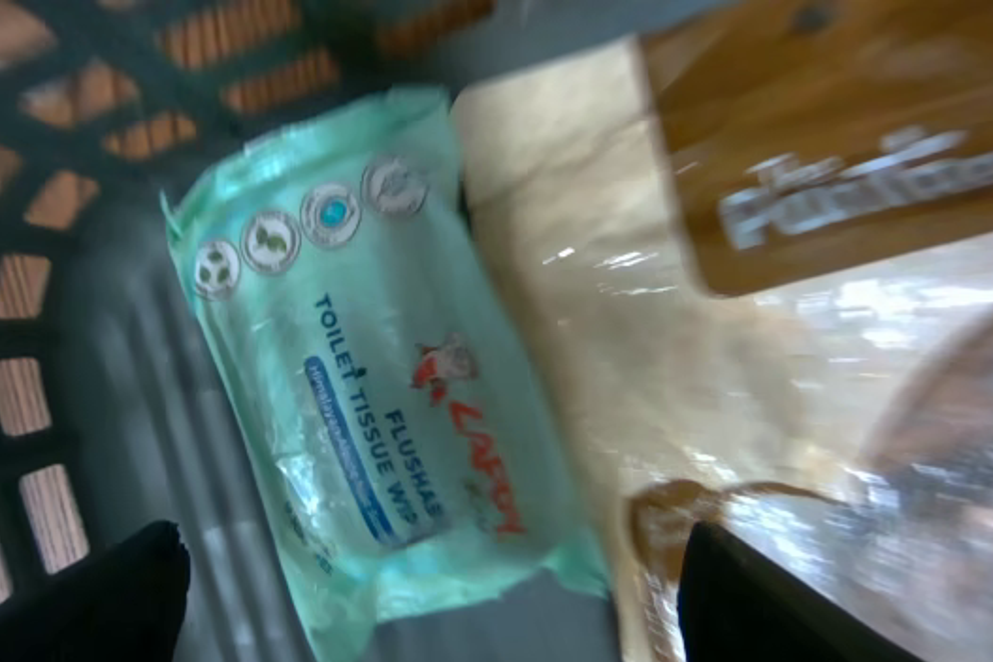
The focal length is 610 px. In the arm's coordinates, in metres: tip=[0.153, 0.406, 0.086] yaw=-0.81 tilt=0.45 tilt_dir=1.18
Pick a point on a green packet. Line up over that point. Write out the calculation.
Green packet: pixel (421, 498)
Where the gripper would land: (437, 492)
Error right in the image ≈ -0.004 m
Error up in the image ≈ -0.002 m
Image right, in the arm's axes = (cos(yaw), sin(yaw)) = (cos(-0.81), sin(-0.81)) = (0.689, -0.724)
Image up, in the arm's axes = (-sin(yaw), cos(yaw)) = (0.724, 0.689)
Move = error right × image right + error up × image up = -0.004 × (0.689, -0.724) + (-0.002) × (0.724, 0.689) = (-0.004, 0.002) m
Target = tip + move = (0.153, 0.406) + (-0.004, 0.002) = (0.149, 0.408) m
Length of the move = √((-0.004)² + 0.002²) = 0.004 m
Lined up before the move (within 0.02 m)? 0.004 < 0.02, so yes
